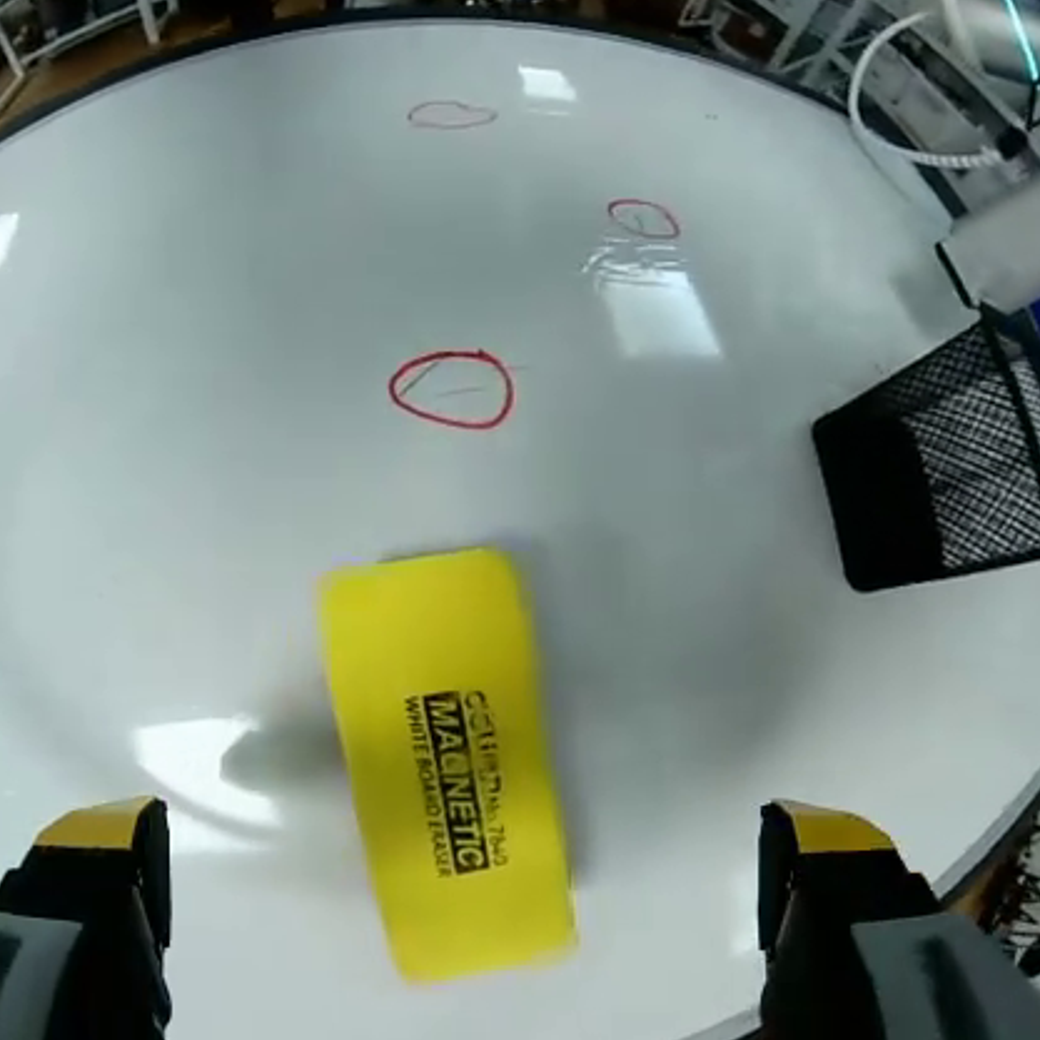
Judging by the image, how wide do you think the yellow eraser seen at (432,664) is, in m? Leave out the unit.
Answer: 0.046
